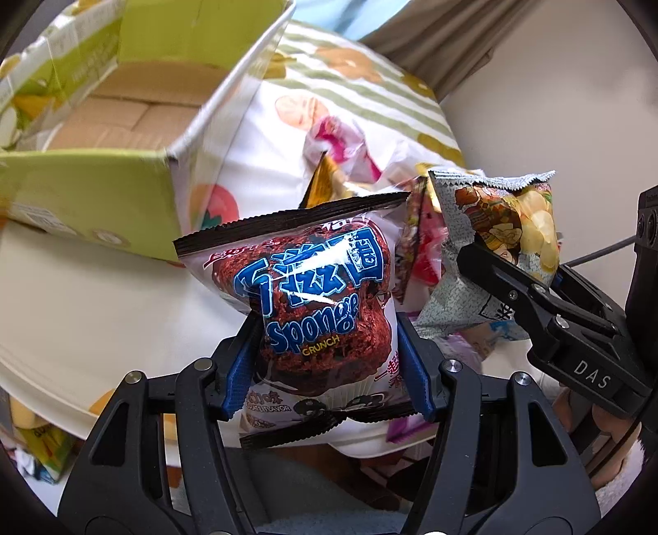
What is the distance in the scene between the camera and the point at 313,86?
2.185 ft

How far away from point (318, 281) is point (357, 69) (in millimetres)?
1074

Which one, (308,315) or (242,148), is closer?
(308,315)

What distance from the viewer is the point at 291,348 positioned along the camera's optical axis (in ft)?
0.28

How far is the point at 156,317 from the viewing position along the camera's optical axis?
0.15 meters

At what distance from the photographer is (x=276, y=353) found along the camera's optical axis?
0.08 meters

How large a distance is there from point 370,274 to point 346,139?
0.686ft

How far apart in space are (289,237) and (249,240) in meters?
0.02

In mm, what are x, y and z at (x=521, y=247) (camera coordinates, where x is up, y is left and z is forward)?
(3, -98, 103)

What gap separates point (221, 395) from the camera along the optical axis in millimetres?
65

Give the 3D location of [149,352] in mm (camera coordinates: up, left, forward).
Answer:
(-74, 133, 142)

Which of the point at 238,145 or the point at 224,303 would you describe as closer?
the point at 224,303

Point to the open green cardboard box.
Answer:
(123, 124)

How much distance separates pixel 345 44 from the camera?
881 millimetres

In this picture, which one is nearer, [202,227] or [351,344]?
[351,344]

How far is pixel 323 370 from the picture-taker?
0.281 feet

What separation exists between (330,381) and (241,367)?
3.3cm

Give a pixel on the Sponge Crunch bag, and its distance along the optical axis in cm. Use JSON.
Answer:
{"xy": [317, 305], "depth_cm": 8.5}

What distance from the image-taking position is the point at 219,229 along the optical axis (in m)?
0.10
